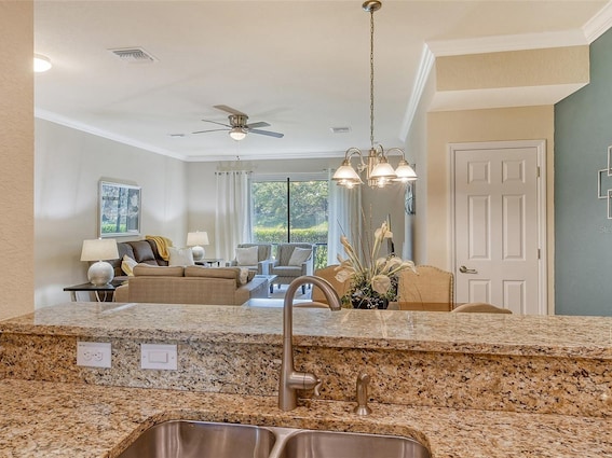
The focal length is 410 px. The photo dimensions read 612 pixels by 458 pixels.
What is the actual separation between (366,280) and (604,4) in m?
2.20

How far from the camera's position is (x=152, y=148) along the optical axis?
7.17 metres

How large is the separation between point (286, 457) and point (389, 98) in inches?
161

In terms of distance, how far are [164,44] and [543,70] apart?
2779mm

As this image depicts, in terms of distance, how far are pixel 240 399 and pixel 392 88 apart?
12.2 feet

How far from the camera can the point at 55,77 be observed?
12.1 feet

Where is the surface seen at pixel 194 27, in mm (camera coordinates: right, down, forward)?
(-763, -1382, 2788)

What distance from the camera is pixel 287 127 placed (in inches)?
229

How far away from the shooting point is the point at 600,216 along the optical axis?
2812 mm

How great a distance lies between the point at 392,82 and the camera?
394cm

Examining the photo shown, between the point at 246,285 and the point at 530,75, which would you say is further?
the point at 246,285

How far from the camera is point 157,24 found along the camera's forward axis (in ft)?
8.96

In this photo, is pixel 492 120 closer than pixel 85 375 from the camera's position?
No

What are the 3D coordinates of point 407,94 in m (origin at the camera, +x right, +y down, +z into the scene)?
(1.05, -1.40, 4.29)

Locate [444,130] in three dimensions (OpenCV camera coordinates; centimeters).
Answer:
(121, -86, 364)

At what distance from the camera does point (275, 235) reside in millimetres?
8296

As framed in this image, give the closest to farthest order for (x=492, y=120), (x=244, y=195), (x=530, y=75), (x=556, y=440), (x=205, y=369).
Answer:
(x=556, y=440) < (x=205, y=369) < (x=530, y=75) < (x=492, y=120) < (x=244, y=195)

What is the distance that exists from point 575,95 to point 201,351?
3.32 m

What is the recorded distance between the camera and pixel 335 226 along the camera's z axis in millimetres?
7855

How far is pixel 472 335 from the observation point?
111 centimetres

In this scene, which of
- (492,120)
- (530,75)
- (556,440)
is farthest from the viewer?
(492,120)

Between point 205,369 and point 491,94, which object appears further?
point 491,94

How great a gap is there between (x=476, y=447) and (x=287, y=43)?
2.90 meters
